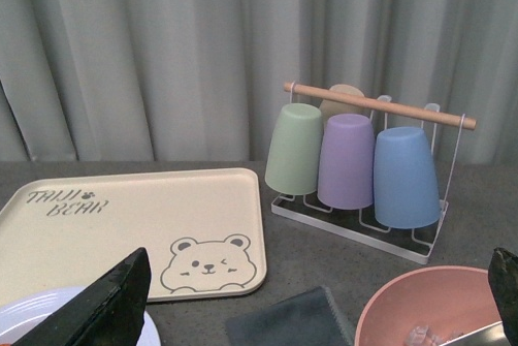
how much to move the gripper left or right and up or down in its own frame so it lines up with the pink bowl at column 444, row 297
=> 14.5 cm right / 22.5 cm down
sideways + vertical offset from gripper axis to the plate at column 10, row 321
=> 28.5 cm left / 28.0 cm down
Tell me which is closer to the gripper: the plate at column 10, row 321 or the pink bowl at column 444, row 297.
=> The pink bowl
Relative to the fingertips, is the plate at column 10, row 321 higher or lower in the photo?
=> Lower
